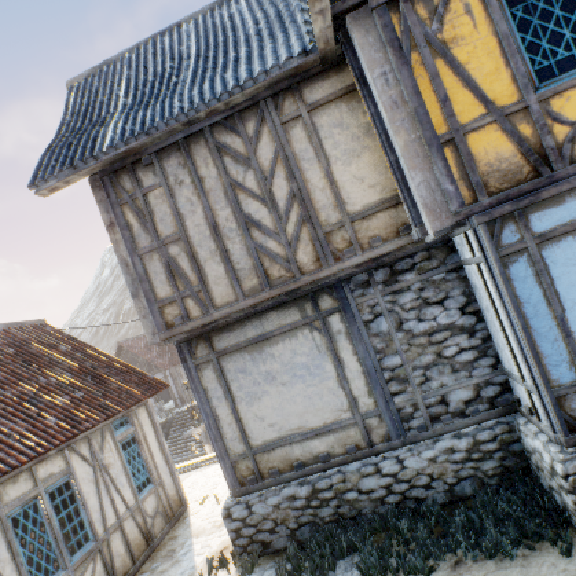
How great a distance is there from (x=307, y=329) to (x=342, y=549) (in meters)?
3.33

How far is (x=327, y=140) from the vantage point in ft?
21.9

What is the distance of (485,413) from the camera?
6.84 m

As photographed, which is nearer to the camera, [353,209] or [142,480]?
[353,209]

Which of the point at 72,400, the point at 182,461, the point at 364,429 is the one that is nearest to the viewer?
the point at 364,429

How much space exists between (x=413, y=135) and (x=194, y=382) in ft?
17.3

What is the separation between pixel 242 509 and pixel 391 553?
8.45ft

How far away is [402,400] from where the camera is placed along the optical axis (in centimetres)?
709

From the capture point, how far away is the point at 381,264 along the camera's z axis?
279 inches

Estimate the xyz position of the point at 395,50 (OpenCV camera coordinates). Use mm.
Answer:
(1339, -2966, 5571)

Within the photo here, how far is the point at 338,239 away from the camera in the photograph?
21.8 ft

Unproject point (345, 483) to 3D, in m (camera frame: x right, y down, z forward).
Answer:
(0.94, 3.17, 7.08)

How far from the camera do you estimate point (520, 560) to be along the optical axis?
5.13 meters

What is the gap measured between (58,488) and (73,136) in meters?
6.07

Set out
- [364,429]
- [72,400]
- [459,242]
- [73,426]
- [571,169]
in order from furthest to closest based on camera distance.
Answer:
[72,400] > [73,426] > [364,429] > [459,242] > [571,169]

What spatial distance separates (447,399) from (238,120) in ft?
18.0

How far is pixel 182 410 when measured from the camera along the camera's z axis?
29249 millimetres

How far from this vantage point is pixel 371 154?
6.55 meters

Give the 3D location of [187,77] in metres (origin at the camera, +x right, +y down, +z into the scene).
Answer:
(-1.75, -3.66, 7.74)

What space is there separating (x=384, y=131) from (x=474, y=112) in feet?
3.68

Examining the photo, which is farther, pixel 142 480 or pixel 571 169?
pixel 142 480

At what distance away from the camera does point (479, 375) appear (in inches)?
270

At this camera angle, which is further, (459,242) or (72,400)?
(72,400)
